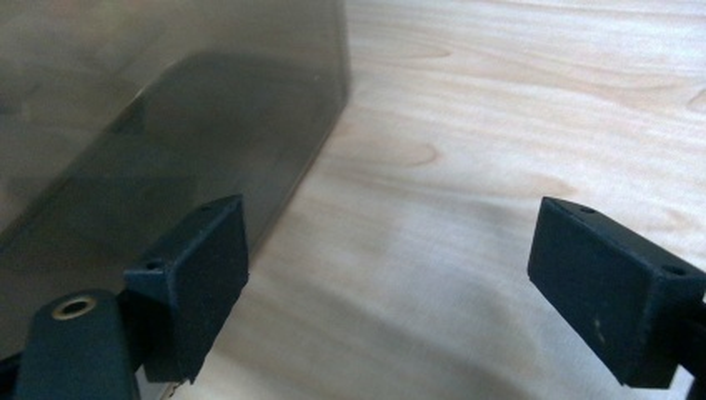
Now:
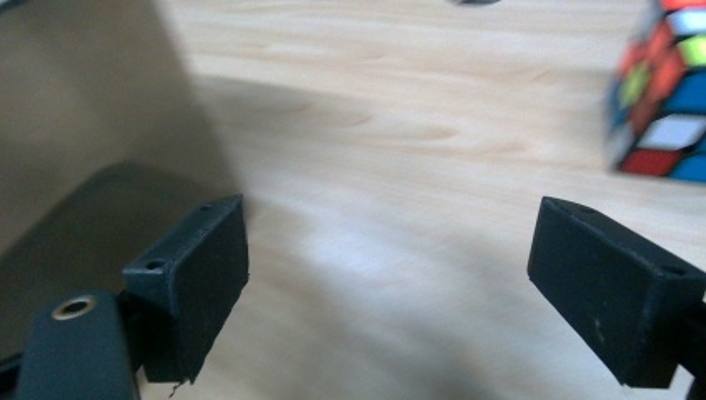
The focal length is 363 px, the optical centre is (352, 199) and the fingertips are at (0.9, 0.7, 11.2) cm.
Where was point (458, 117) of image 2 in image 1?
[573, 164]
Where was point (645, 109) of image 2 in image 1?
out of view
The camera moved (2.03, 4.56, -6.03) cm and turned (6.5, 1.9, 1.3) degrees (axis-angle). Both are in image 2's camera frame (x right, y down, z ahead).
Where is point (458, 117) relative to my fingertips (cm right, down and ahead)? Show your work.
Match in image 1: (573, 164)
Lens distortion: small
Without the rotation = (573, 164) rotated by (-6.5, -1.9, -1.3) degrees = (555, 201)
Disparity in x = 555 − 458 = 97 px
Pixels from centre = 555 − 352 = 203 px
Depth = (focal length × move right − pixels from centre × move ahead) / disparity = (363 × 2.03 − 203 × (-6.03)) / 97 = (736.89 − (-1224.09)) / 97 = 1960.98 / 97 = 20.2 cm
Right of the camera = (x − centre x) × depth / focal length = (458 − 352) × 20.2 / 363 = 5.9 cm
Down from the camera = (y − centre y) × depth / focal length = (117 − 199) × 20.2 / 363 = -4.6 cm
From the fingertips = (right, down, depth) − fingertips = (5.9, -4.6, 20.2) − (0.9, 0.7, 11.2) = (5.0, -5.3, 9.0) cm
Between the fingers? no
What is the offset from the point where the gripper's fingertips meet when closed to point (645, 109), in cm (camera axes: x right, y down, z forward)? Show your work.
Match in image 1: out of view, so can't triangulate
Estimated depth ≈ 14.3 cm
Right of the camera ≈ 11.7 cm
Down from the camera ≈ -3.6 cm
From the fingertips = (right, down, depth) − fingertips = (11.7, -3.6, 14.3) − (0.9, 0.7, 11.2) = (10.8, -4.3, 3.1) cm
Between the fingers? no
